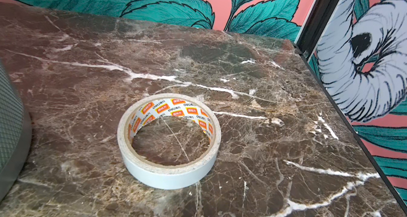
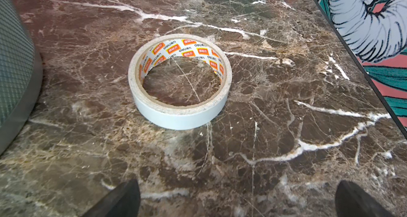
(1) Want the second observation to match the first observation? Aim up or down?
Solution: up
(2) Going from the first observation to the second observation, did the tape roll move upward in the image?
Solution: yes
